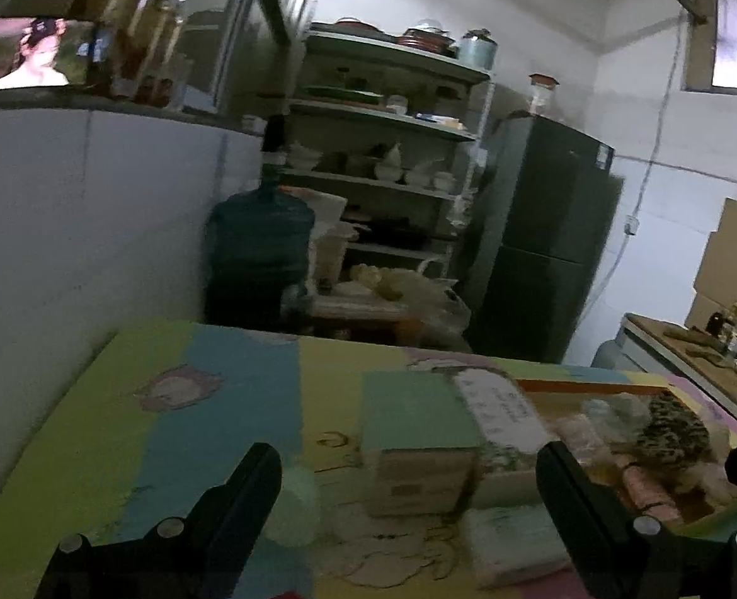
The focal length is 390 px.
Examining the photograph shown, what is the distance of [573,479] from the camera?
8.1 centimetres

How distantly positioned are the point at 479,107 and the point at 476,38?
0.404 m

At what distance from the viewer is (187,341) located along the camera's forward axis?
40.9cm

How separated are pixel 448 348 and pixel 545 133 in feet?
4.152

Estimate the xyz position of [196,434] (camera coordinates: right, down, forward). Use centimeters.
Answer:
(-14.2, 10.5, 27.8)

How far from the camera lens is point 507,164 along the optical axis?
188.2cm

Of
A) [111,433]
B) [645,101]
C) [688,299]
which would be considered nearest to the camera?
[111,433]

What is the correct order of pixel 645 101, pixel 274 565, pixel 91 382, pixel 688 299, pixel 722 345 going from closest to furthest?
pixel 274 565 → pixel 91 382 → pixel 722 345 → pixel 688 299 → pixel 645 101

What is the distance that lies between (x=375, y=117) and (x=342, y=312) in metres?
1.224

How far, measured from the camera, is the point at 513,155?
181.8 centimetres

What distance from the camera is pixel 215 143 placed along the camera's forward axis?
803mm

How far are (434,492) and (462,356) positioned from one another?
284mm

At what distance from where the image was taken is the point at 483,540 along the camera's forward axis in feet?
0.641

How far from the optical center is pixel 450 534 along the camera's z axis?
22.3 centimetres

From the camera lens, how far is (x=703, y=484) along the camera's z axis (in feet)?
0.774

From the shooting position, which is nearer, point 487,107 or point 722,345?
point 722,345

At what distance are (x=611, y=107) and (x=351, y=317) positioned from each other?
88.84 inches

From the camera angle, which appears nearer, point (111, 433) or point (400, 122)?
point (111, 433)

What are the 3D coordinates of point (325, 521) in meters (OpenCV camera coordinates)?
(-0.032, 0.145, 0.224)

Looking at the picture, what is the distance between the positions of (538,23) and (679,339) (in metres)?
2.174

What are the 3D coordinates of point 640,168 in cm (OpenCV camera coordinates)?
(150.4, -80.1, 170.6)

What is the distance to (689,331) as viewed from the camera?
109.1 centimetres
